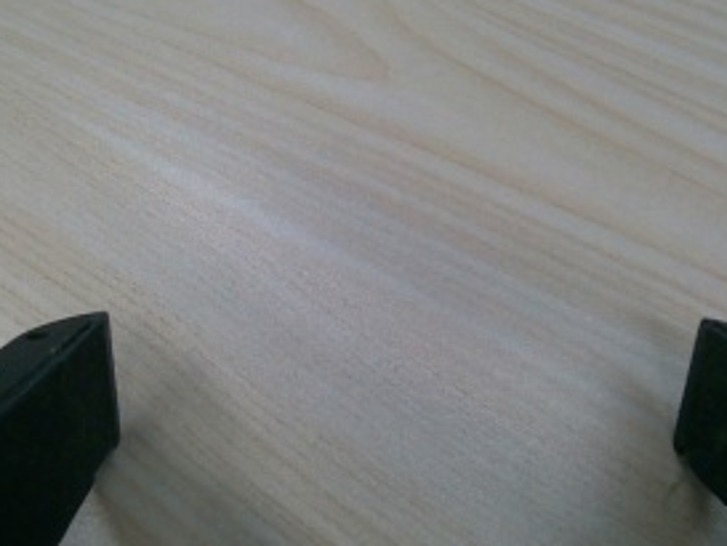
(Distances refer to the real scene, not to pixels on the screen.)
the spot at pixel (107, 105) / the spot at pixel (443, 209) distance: 79 millimetres.
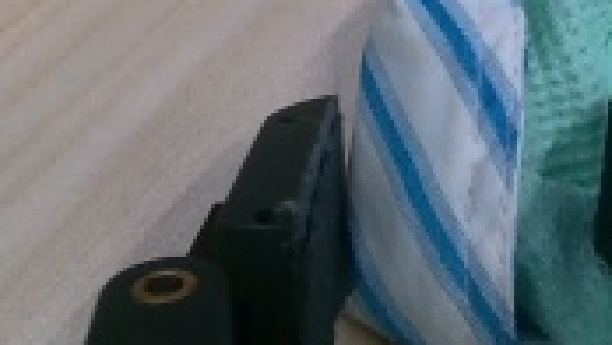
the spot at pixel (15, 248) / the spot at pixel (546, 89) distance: 79 millimetres.
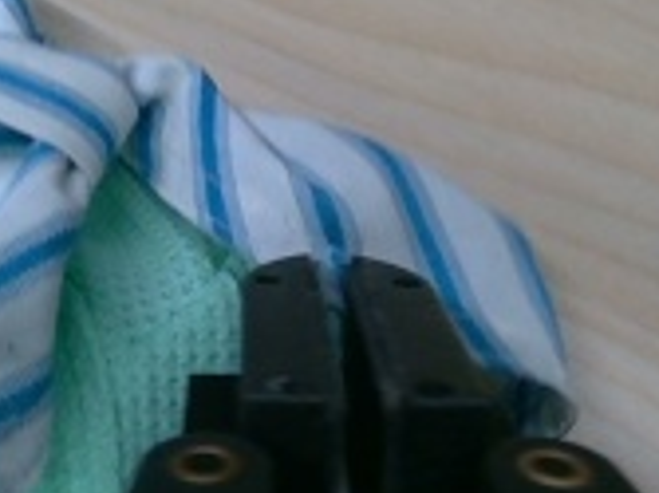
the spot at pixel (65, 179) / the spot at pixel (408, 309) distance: 48 millimetres.
